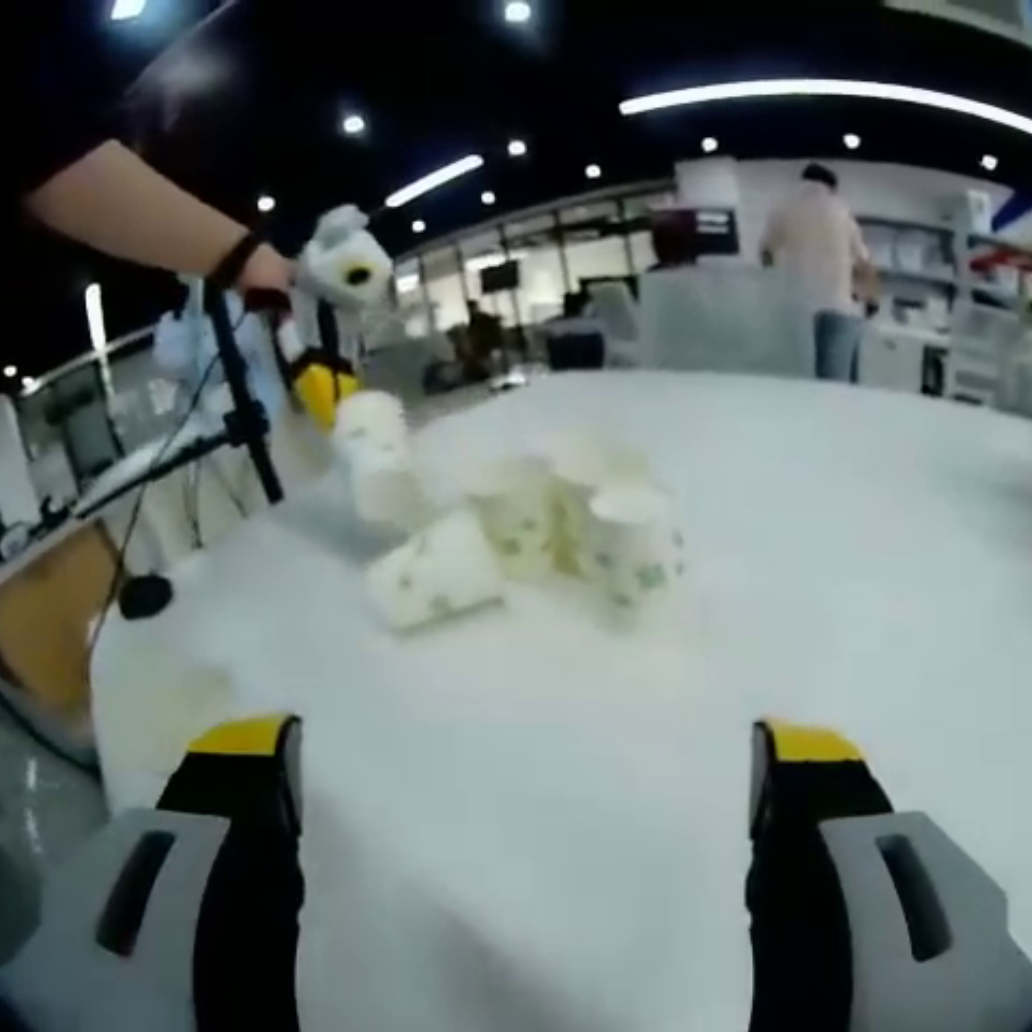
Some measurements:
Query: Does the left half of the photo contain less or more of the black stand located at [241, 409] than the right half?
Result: More
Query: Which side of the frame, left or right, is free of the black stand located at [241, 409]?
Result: Right
